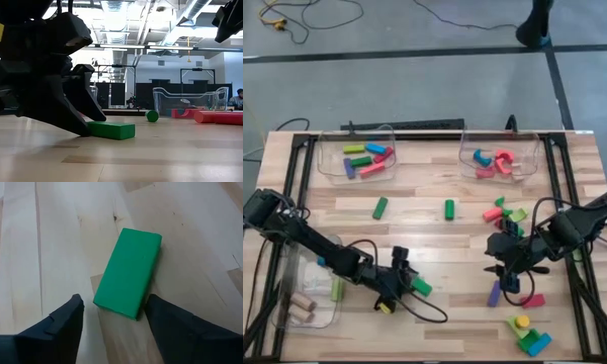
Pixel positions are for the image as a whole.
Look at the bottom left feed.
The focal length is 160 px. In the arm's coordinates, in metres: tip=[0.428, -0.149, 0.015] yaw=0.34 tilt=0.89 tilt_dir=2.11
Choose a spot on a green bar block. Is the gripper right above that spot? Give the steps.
Green bar block: pixel (128, 273)
Where the gripper would land: (115, 303)
Error right in the image ≈ 0.011 m
Error up in the image ≈ 0.014 m
Image right, in the arm's axes = (cos(yaw), sin(yaw)) = (cos(0.34), sin(0.34)) = (0.943, 0.333)
Image up, in the arm's axes = (-sin(yaw), cos(yaw)) = (-0.333, 0.943)
Move = error right × image right + error up × image up = 0.011 × (0.943, 0.333) + 0.014 × (-0.333, 0.943) = (0.006, 0.017) m
New position = tip + move = (0.428, -0.149) + (0.006, 0.017) = (0.434, -0.132) m
Distance to move = √(0.006² + 0.017²) = 0.018 m
Lined up (within 0.02 m)? 0.018 < 0.02, so yes
